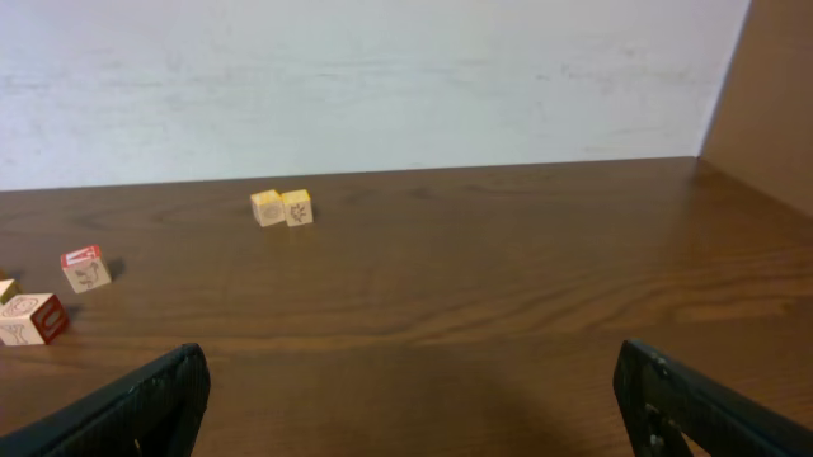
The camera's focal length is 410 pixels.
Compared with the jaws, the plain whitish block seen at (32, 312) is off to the left.
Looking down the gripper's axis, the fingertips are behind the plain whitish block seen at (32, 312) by 18.3cm.
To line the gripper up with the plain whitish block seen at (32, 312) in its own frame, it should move 28.5cm to the left and 11.9cm down.
